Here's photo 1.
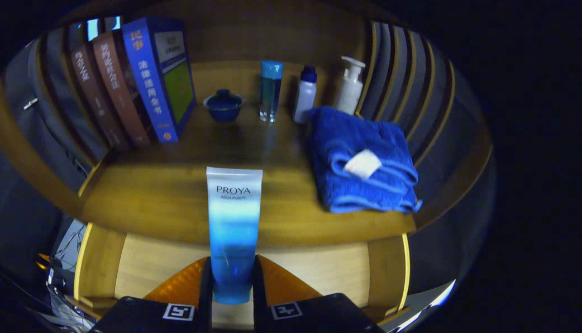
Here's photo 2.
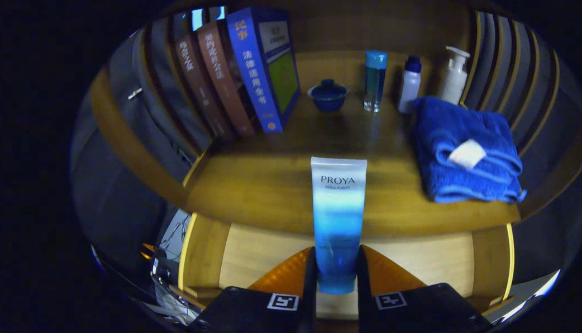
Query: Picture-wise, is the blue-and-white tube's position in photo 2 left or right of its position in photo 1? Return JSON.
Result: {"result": "right"}
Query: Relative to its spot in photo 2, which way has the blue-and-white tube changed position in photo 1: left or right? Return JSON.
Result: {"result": "left"}
